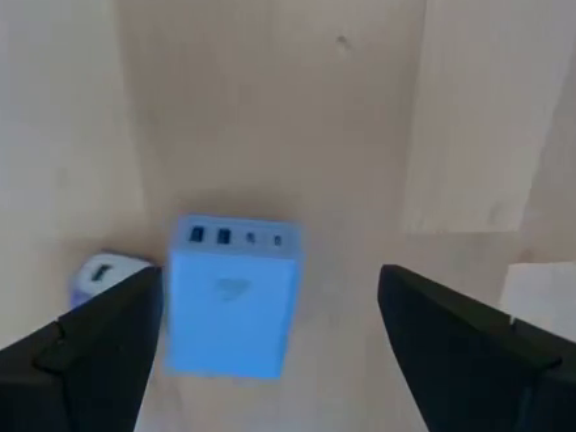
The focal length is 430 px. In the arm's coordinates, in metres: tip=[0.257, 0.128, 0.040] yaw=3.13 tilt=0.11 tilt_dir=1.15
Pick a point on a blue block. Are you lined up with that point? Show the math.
Blue block: pixel (236, 255)
Where the gripper would land: (272, 199)
Offset right in the image ≈ -0.012 m
Offset up in the image ≈ -0.007 m
Image right, in the arm's axes = (cos(yaw), sin(yaw)) = (cos(3.13), sin(3.13)) = (-1.000, 0.012)
Image up, in the arm's axes = (-sin(yaw), cos(yaw)) = (-0.012, -1.000)
Move = offset right · image right + offset up · image up = -0.012 · (-1.000, 0.012) + (-0.007) · (-0.012, -1.000) = (0.012, 0.007) m
New position = tip + move = (0.257, 0.128) + (0.012, 0.007) = (0.269, 0.135) m
Distance to move = √(0.012² + 0.007²) = 0.014 m
Lined up (within 0.02 m)? 0.014 < 0.02, so yes
